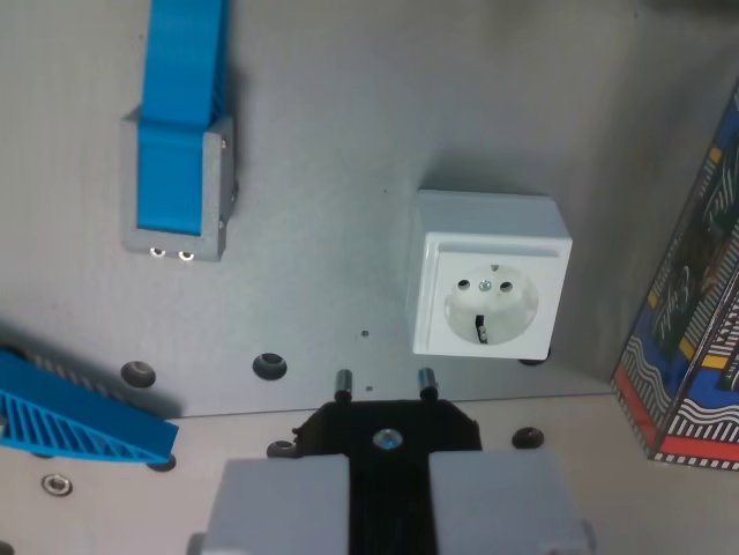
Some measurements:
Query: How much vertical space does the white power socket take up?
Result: Approx. 5.2 cm.
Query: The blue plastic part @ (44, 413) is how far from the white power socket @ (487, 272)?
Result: Approx. 22.6 cm.
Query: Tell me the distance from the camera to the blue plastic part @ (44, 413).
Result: Approx. 34.3 cm.
